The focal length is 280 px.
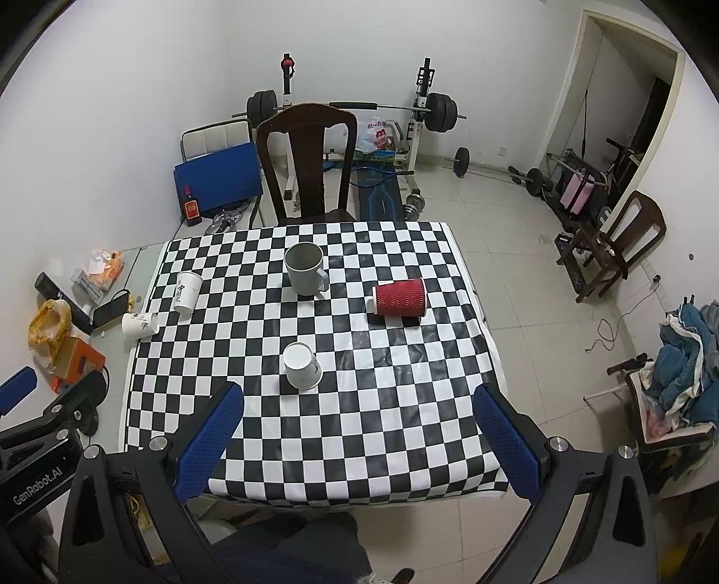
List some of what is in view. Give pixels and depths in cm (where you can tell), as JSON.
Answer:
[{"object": "grey mug", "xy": [306, 269]}, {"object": "checkered table", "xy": [360, 431], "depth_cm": 49.9}, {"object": "white paper cup", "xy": [302, 365], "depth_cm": 47.4}, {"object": "red ribbed paper cup", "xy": [400, 298], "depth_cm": 58.8}, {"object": "dark wooden chair", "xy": [308, 163], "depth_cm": 110.0}]

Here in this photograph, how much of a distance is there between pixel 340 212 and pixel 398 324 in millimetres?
894

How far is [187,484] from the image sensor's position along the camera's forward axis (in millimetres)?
61

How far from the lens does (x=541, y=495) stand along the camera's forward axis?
0.051 meters

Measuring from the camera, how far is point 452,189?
7.259 ft

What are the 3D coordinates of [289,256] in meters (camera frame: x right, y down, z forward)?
(-0.153, -0.108, 0.607)

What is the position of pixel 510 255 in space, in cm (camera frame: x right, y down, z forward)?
(113.8, -36.0, 180.7)

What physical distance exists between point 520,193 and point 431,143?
1069mm

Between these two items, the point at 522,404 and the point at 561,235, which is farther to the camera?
the point at 561,235

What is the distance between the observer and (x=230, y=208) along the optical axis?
4.222 feet

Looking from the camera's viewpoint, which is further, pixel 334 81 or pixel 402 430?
pixel 334 81

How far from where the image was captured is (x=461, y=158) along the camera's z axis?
7.375ft

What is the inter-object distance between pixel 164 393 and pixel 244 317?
0.276m

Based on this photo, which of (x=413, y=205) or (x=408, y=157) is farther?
(x=408, y=157)

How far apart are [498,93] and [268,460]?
9.606 ft

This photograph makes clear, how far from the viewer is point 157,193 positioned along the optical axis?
0.982 meters

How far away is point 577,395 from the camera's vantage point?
123.1 centimetres

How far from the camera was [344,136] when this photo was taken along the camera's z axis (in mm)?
2039
